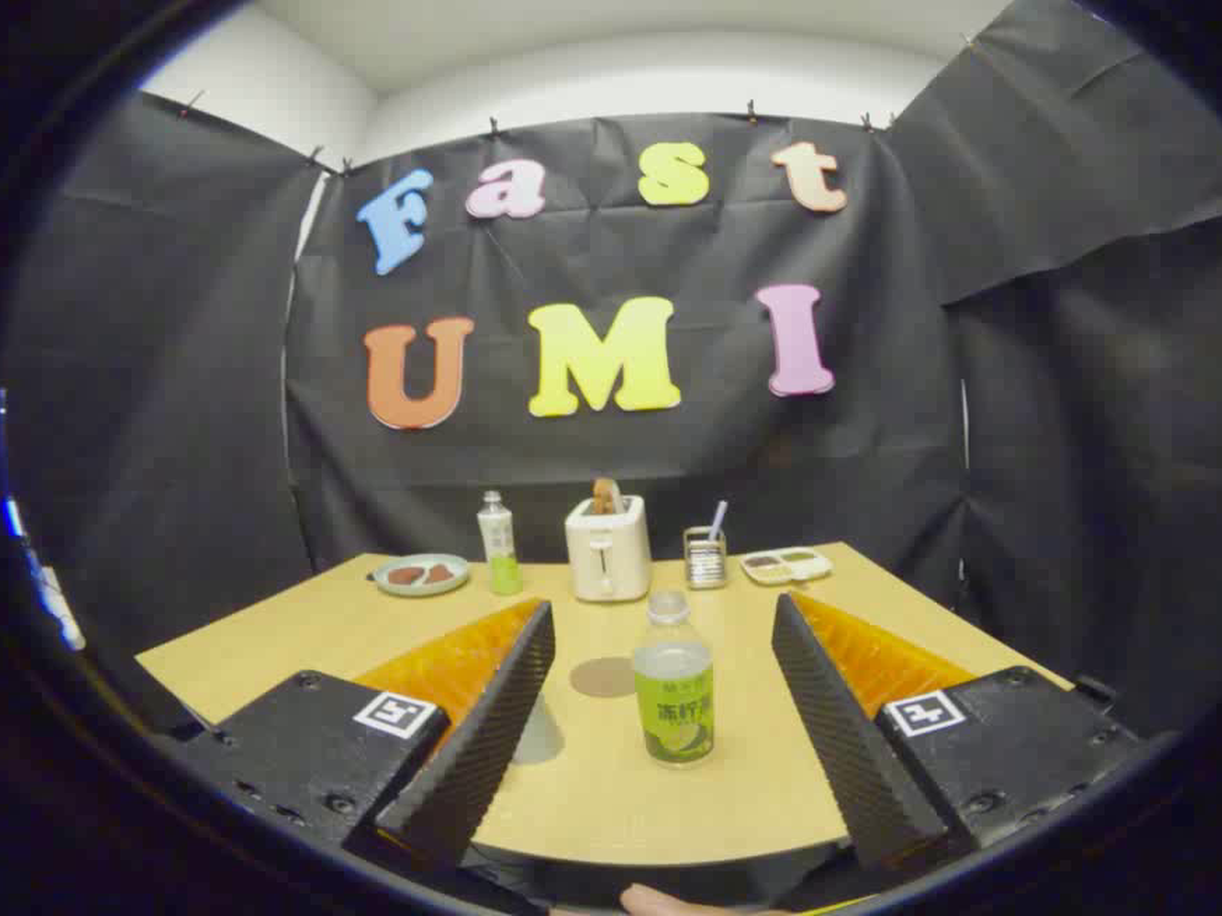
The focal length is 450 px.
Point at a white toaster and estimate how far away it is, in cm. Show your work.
Pixel: (610, 540)
Edges: (569, 554), (647, 544)
Size in the image = √((647 − 569)² + (554 − 544)²) = 79 px
Physical size ≈ 12.0 cm
Distance = focal length × physical size / size in the image = 450 × 12.0 / 79 = 68.4 cm
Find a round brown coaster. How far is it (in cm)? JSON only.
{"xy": [597, 676], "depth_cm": 41.9}
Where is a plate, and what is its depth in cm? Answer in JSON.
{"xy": [399, 578], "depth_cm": 64.8}
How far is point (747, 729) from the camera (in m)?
0.303
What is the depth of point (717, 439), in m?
0.940
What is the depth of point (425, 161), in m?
0.964
